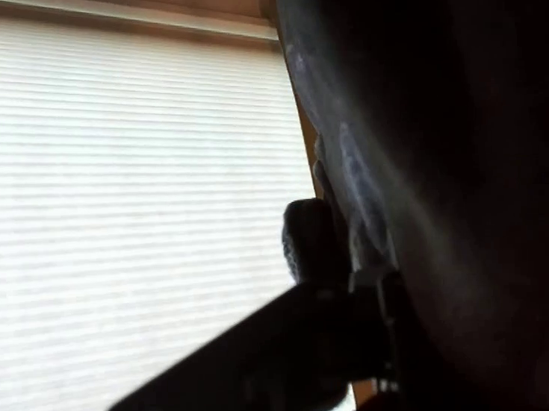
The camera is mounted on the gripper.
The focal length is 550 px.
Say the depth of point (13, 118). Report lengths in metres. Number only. 1.16
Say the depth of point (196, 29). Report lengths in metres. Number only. 1.42
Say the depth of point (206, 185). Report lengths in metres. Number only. 1.27
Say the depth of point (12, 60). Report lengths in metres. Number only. 1.21
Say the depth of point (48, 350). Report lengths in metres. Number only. 1.03
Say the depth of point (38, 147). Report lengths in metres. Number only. 1.16
